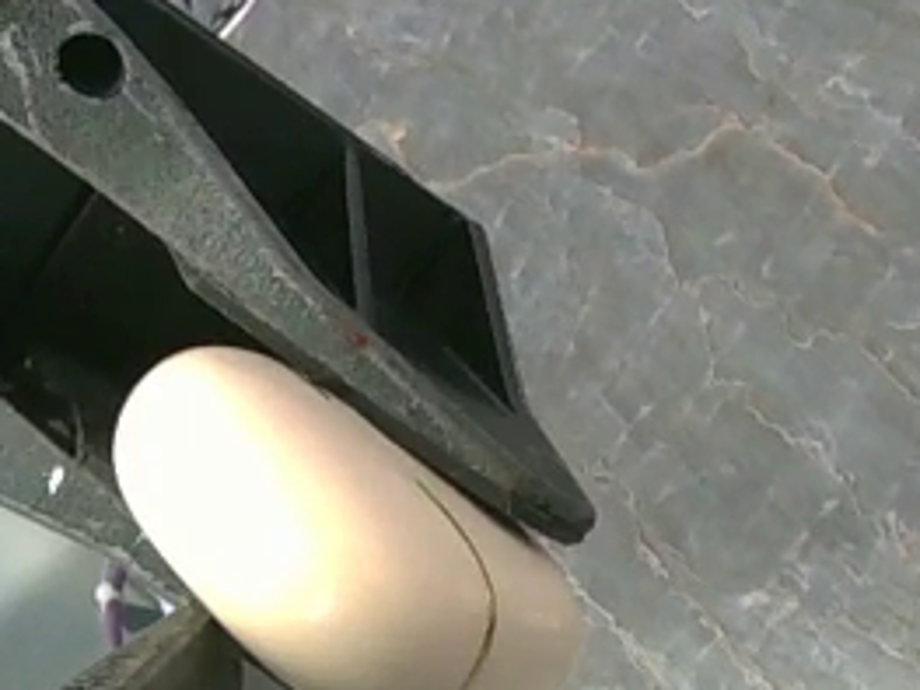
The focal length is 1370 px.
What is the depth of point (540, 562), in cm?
14.9
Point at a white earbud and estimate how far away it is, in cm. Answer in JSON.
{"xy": [365, 583], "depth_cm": 13.1}
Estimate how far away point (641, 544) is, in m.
0.441
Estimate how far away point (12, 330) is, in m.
0.193
